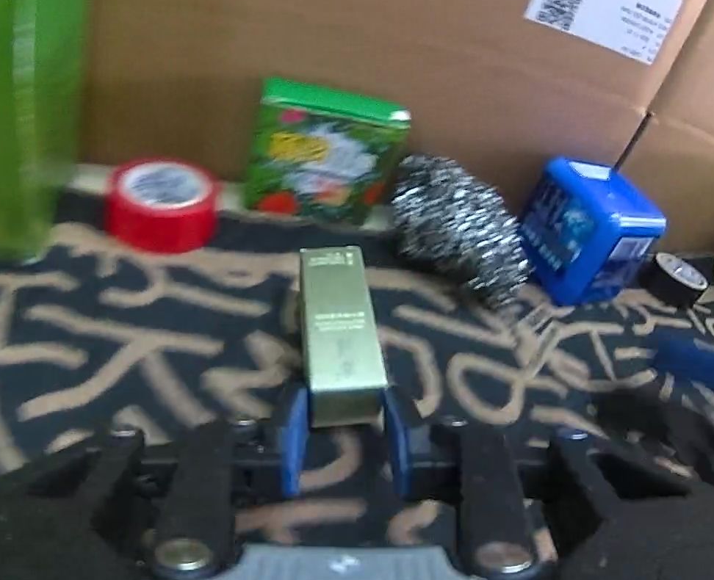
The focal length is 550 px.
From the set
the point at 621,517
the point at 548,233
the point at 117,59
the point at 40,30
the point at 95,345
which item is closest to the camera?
the point at 621,517

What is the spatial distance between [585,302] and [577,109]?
98 millimetres

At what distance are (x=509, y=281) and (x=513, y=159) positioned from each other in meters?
0.075

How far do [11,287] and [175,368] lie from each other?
0.068 m

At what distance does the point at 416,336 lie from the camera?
213 mm

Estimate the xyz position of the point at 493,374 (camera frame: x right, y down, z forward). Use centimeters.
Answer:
(5.4, 3.4, 21.1)

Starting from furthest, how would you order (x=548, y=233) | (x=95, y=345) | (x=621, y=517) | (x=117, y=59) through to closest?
(x=548, y=233) > (x=117, y=59) > (x=95, y=345) > (x=621, y=517)

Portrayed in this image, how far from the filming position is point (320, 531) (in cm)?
14.6

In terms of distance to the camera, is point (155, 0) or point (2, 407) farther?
point (155, 0)

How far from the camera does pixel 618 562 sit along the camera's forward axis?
2.27 inches

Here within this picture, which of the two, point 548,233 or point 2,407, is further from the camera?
point 548,233

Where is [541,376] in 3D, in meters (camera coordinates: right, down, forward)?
(0.077, 0.037, 0.219)

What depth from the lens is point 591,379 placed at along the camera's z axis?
0.746 ft

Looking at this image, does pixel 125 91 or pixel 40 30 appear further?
pixel 125 91

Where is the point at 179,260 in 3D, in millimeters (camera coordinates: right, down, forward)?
(-68, -11, 201)

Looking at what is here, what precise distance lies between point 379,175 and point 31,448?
0.577ft

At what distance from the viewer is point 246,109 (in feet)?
0.728

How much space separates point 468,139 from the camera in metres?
0.252

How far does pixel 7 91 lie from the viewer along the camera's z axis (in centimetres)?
12.7

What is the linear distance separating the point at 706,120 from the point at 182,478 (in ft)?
1.052

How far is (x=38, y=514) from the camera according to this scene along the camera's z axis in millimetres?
62

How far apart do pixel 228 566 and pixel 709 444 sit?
0.138m

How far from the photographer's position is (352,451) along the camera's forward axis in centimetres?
16.9
